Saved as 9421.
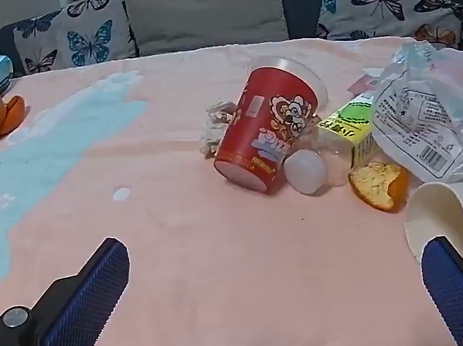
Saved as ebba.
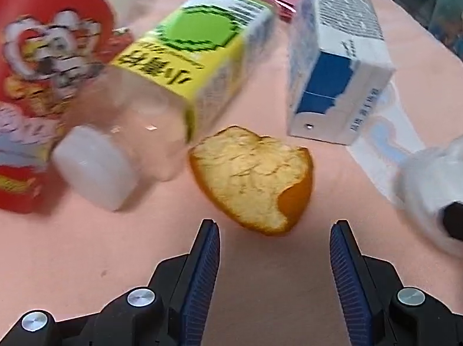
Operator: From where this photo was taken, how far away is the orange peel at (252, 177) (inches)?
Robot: 6.1 in
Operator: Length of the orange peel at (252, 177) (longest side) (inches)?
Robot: 2.4 in
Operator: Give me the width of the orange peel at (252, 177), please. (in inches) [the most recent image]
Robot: 1.6 in
